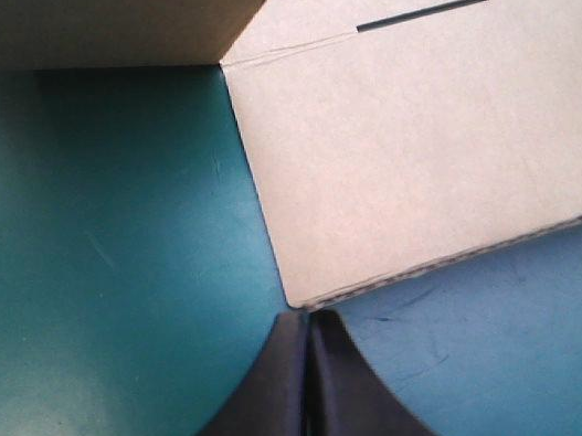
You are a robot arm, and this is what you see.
Q1. How far is point (52,327) away from the cover near (440,137) (cm)? Leave out the unit.
A1. 17

Q2. I want to know how far the cover near (440,137) is from the camera. Measure in cm. Leave out the unit.
A2. 22

Q3. Determine whether point (426,0) is positioned at a distance of less than 10 cm from the camera. (Y/N)
A3. N

Q4. Compute the depth of point (67,171) in camera coordinates. Measure in cm. Leave out the unit.
A4. 22

